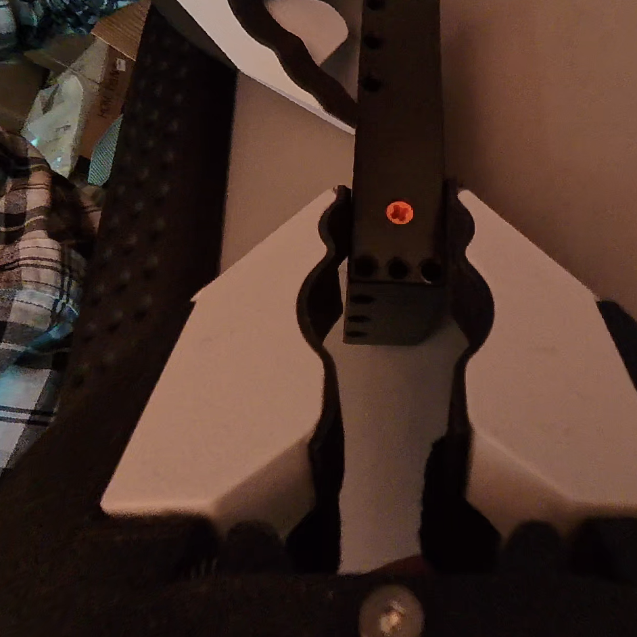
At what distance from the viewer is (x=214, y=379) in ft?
0.27

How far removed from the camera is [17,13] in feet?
1.31

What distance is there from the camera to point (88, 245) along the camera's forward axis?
0.35 meters

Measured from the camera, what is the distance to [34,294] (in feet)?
0.97

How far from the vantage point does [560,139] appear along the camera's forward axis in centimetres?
16.0

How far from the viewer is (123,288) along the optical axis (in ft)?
0.96
